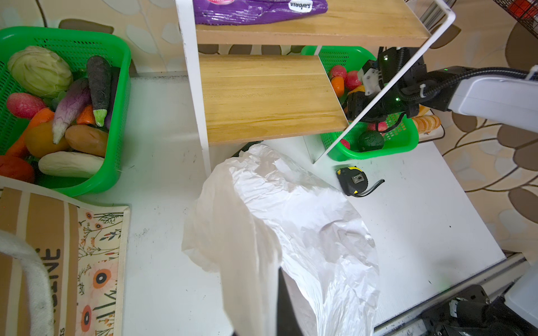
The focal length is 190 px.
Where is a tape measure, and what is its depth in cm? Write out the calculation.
Location: (352, 176)
Edge pixels: (351, 195), (363, 171)
Size in the image = √((363 − 351)² + (195 − 171)²) = 27 px
Physical size ≈ 7.0 cm
Distance from the camera = focal length × physical size ÷ size in the image = 190 × 7.0 ÷ 27 = 49.3 cm
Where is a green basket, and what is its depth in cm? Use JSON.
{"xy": [75, 44], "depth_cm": 43.6}
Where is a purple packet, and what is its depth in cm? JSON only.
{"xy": [213, 12], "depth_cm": 15.6}
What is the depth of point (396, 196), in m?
0.54
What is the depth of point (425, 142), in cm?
64.4
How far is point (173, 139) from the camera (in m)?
0.48
